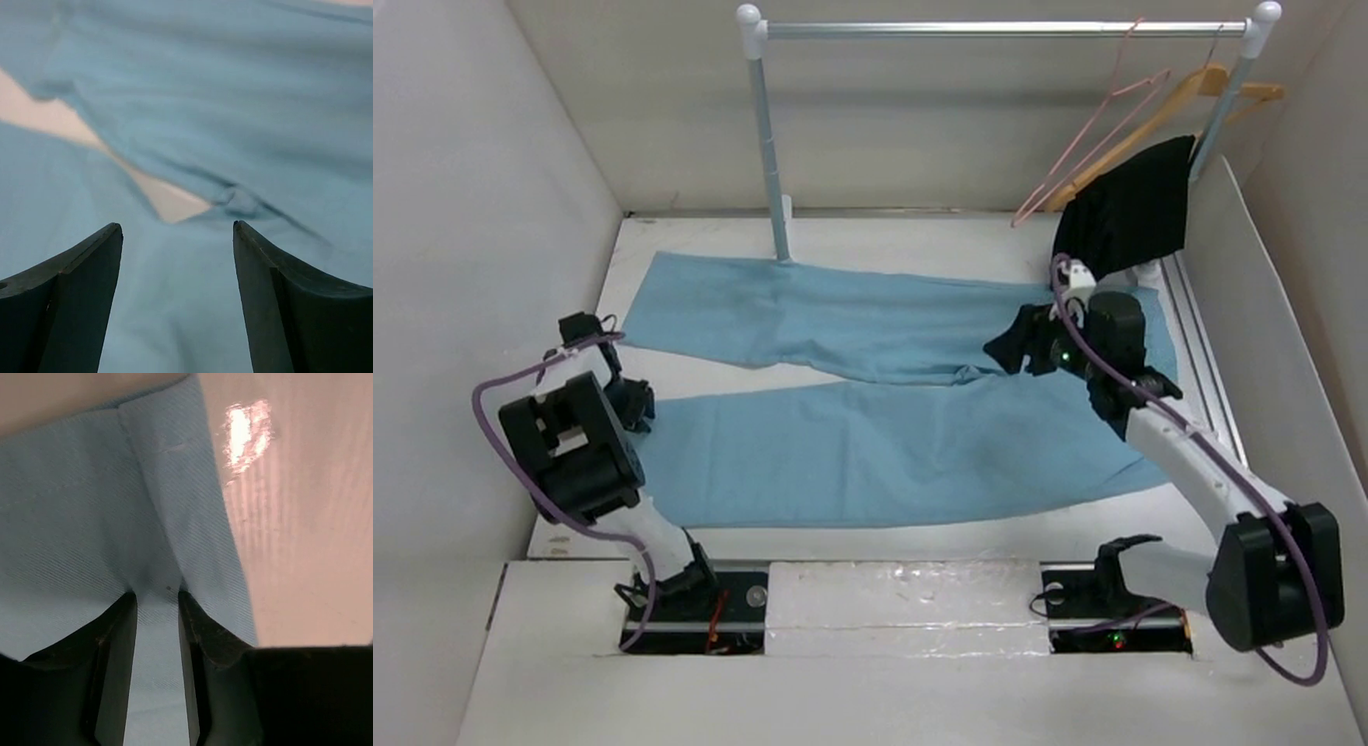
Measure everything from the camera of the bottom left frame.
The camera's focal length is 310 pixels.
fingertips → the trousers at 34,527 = 6 cm.
